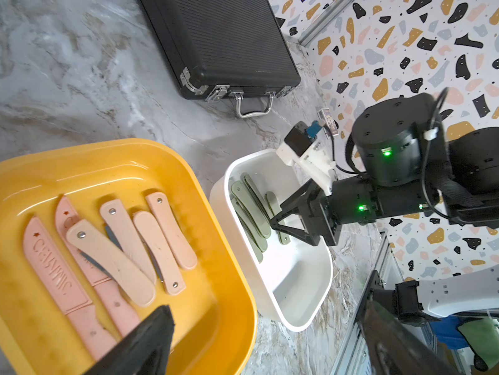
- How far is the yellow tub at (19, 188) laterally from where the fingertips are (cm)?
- Just about 19.7 cm left.
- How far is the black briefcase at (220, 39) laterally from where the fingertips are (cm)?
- Just about 7.4 cm left.
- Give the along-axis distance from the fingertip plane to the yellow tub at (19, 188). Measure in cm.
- Something like 8.8 cm.
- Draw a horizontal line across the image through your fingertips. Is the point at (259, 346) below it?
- Yes.
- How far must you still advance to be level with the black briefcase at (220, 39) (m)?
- 0.331 m forward.
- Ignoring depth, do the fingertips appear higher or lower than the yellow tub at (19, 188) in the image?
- The fingertips are lower in the image.
